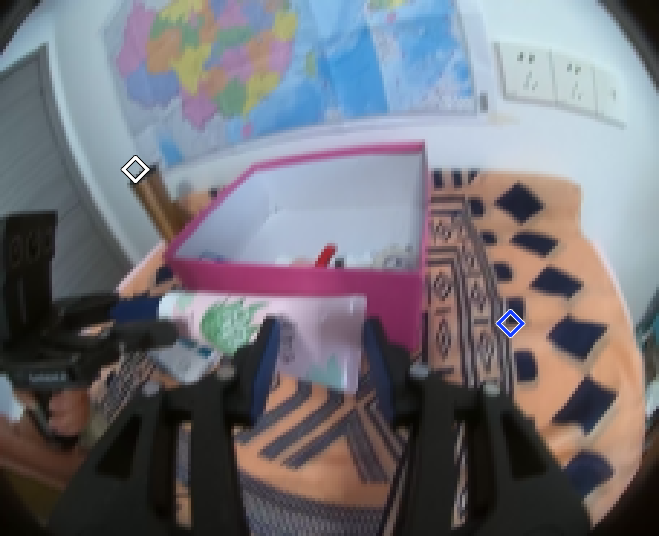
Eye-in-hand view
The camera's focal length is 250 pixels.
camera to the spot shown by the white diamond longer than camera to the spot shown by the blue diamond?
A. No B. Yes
B. Yes
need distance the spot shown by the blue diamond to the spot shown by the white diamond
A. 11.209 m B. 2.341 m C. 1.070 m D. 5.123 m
C. 1.070 m
